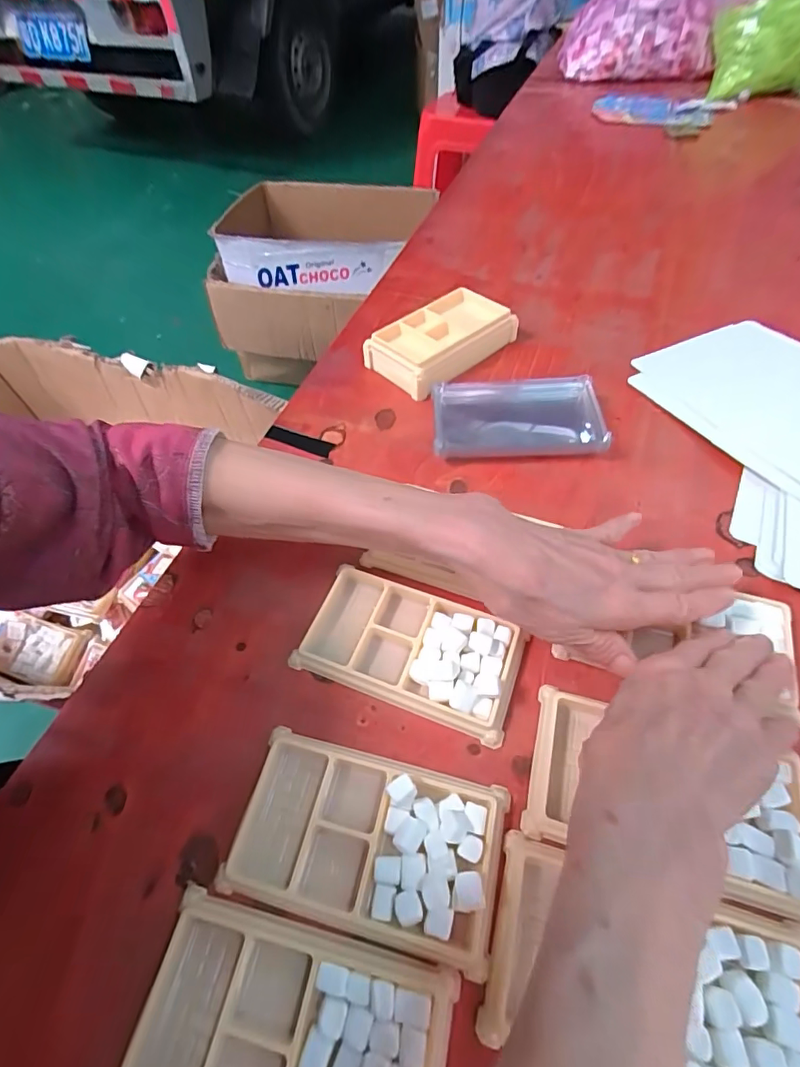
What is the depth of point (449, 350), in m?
0.457
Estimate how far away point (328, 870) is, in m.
0.237
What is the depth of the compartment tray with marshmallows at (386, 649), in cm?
30.9
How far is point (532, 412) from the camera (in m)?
0.414
